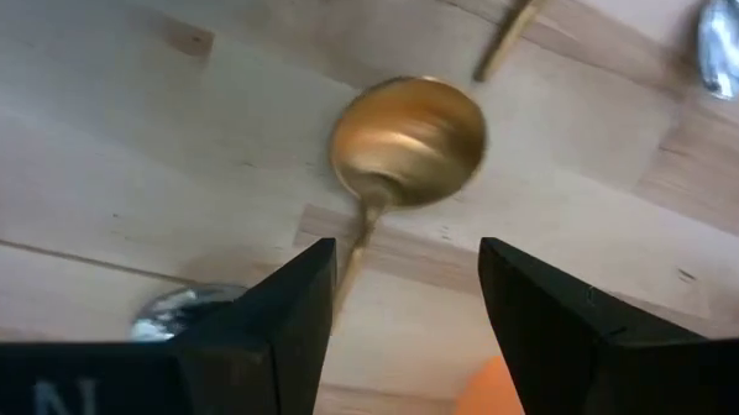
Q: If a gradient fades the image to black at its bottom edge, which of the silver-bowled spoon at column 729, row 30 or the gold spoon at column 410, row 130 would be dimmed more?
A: the gold spoon
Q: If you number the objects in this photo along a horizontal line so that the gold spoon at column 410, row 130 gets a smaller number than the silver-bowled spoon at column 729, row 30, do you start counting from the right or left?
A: left
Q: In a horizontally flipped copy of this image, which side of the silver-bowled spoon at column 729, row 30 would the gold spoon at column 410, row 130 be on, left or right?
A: right
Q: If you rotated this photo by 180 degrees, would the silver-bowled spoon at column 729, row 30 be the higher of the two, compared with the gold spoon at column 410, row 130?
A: no
